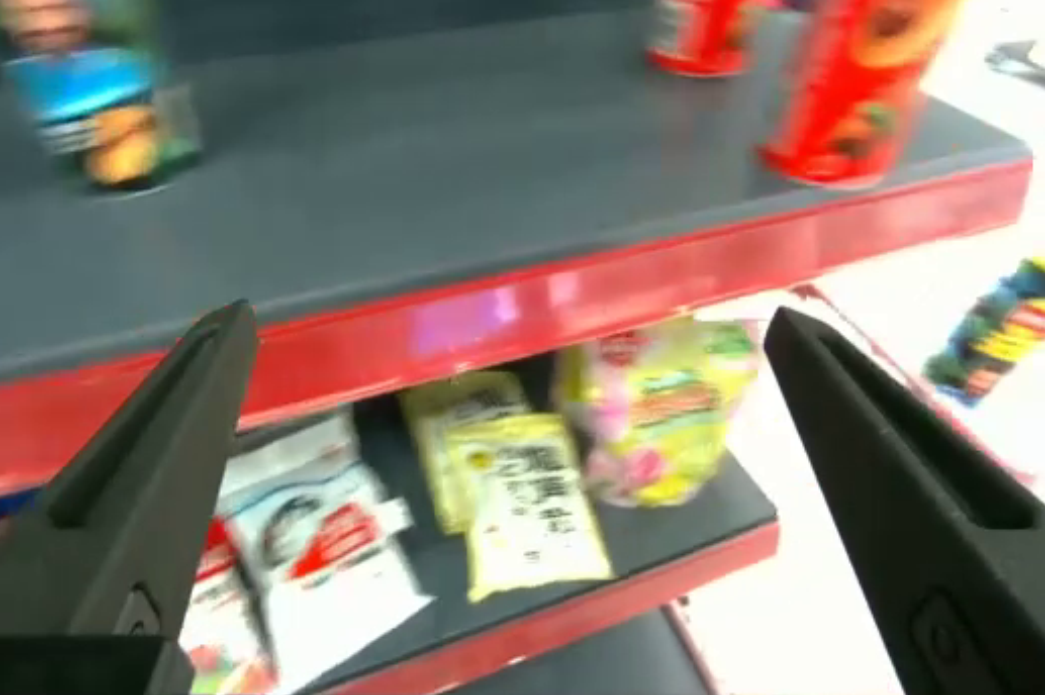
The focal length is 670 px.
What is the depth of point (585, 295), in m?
0.309
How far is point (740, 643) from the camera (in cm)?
96.9
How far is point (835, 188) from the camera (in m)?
0.341
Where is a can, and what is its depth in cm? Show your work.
Pixel: (882, 21)
Edge pixels: (800, 48), (923, 97)
Apparent span = √((923 − 800)² + (97 − 48)²) = 132 px
True span ≈ 6.2 cm
Depth = focal length × true span / apparent span = 670 × 6.2 / 132 = 31.5 cm
